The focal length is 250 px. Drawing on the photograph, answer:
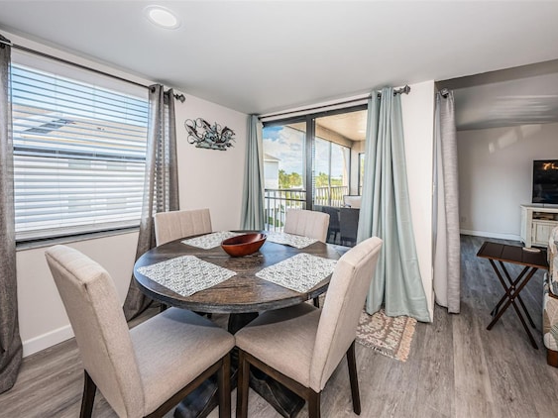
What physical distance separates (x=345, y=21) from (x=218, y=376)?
208 centimetres

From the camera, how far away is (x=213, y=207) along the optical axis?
3.22 metres

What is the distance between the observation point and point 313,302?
2134 millimetres

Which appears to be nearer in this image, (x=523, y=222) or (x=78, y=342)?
(x=78, y=342)

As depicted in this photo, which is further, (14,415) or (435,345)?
(435,345)

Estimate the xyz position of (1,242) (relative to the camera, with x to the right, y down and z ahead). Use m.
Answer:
(-1.77, 0.21, 1.64)

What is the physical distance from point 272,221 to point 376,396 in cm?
263

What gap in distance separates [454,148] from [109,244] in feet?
10.9

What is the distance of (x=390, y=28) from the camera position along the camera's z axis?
5.10 feet

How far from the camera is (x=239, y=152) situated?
352 cm

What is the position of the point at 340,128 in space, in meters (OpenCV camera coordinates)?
(0.80, -1.05, 3.28)

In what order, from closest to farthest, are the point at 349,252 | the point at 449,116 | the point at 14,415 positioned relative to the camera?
1. the point at 349,252
2. the point at 14,415
3. the point at 449,116

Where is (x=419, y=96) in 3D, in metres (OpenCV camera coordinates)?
(1.32, -1.05, 2.35)

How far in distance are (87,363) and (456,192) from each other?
3.01 meters

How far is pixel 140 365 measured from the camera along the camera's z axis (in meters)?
1.06

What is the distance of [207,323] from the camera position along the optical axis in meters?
1.38

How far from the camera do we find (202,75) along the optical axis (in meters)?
2.31

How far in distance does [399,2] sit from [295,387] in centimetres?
199

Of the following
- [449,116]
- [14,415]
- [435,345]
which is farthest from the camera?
[449,116]

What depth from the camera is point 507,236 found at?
17.2 feet

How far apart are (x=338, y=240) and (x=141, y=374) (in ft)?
8.63

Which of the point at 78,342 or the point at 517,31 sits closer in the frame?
the point at 78,342

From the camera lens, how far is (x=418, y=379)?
1613 mm
